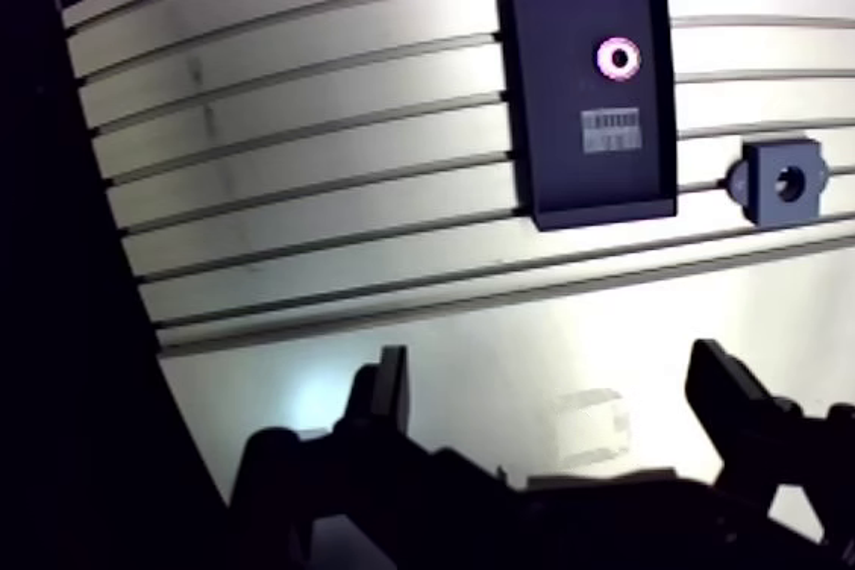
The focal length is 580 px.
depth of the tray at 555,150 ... 18 inches.
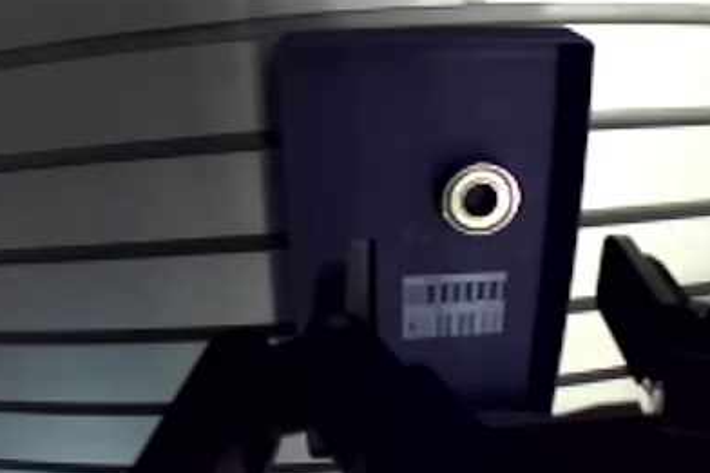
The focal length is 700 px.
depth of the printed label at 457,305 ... 13 inches.
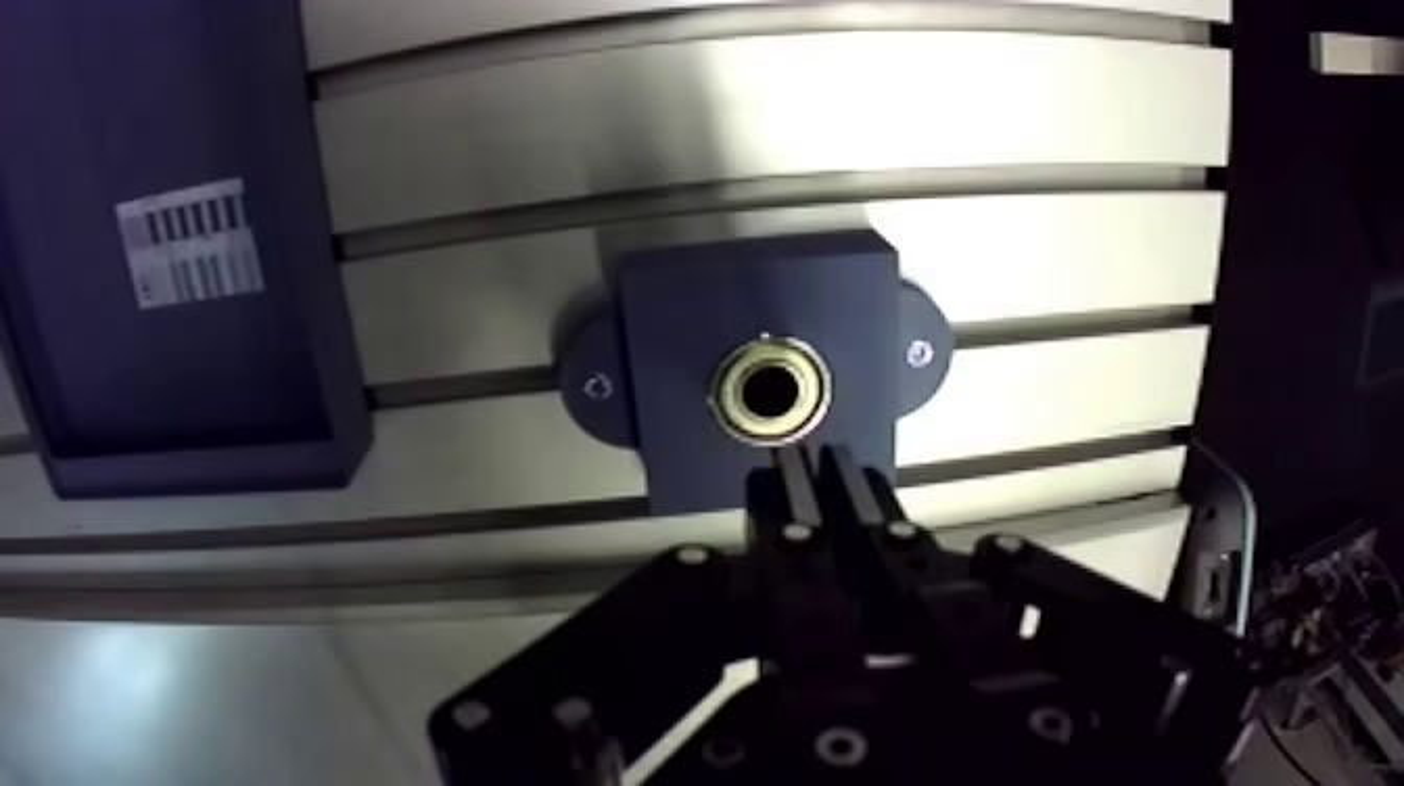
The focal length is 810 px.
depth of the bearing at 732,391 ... 9 inches.
